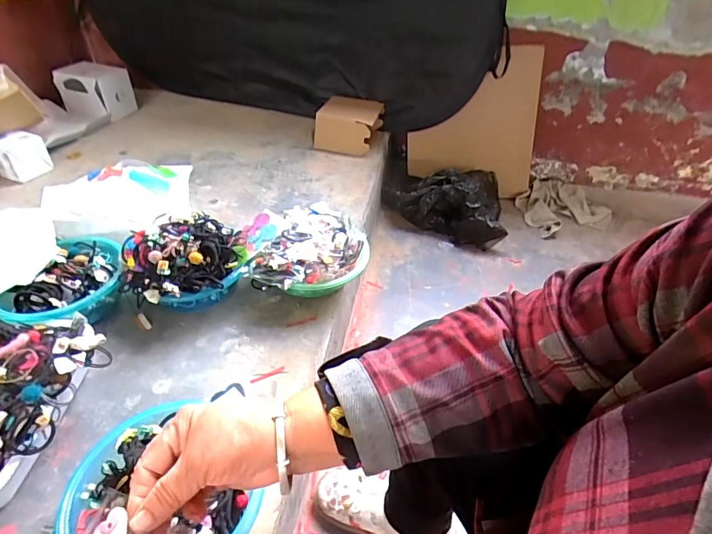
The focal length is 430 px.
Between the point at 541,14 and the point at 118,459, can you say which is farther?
the point at 541,14

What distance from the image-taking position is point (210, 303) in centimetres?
82.5

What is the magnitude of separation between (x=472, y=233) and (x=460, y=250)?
0.065m

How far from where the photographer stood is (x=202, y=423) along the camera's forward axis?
30.4cm

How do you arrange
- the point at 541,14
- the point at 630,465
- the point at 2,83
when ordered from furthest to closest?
the point at 541,14 → the point at 2,83 → the point at 630,465

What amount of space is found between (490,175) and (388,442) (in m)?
1.263

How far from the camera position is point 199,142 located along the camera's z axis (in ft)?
4.628

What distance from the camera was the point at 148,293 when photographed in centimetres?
73.3

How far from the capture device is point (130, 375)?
2.337ft

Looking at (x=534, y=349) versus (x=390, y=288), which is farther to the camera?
(x=390, y=288)

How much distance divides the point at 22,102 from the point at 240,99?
78.6 cm

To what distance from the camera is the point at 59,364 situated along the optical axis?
602 mm

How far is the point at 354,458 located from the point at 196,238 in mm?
574

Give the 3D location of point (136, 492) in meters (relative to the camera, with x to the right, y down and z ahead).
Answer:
(-0.149, 0.153, 0.291)

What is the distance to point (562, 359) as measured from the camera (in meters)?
0.292

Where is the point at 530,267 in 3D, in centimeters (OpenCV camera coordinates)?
(51.7, 0.3, 127.4)

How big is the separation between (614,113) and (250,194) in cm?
124.5

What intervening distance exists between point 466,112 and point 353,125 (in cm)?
39.6

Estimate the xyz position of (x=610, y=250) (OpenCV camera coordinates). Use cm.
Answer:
(81.0, -5.4, 137.0)

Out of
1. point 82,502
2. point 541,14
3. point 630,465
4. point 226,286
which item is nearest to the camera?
point 630,465

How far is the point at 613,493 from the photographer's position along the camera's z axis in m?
0.213

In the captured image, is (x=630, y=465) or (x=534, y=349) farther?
(x=534, y=349)

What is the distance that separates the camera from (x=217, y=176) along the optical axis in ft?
4.210
